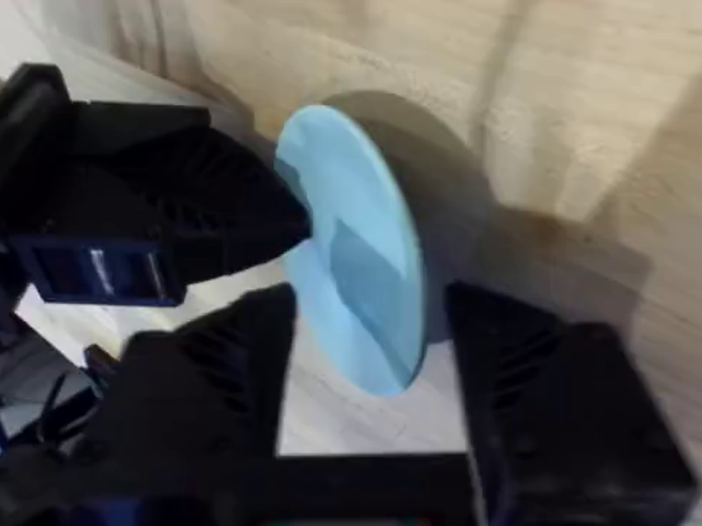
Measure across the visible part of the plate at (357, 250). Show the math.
True size ≈ 11.3 cm
Opposite edges: (302, 109), (399, 390)
Size in pixels = √((399 − 302)² + (390 − 109)²) = 297 px
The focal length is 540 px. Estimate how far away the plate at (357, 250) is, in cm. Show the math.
Distance from the camera = focal length × true size ÷ size in pixels = 540 × 11.3 ÷ 297 = 20.5 cm
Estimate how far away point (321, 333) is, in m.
0.25
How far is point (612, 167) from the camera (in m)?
0.16
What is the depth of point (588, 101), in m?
0.16
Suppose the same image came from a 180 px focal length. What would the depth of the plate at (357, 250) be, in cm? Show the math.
Distance from the camera = focal length × true size ÷ size in pixels = 180 × 11.3 ÷ 297 = 6.8 cm
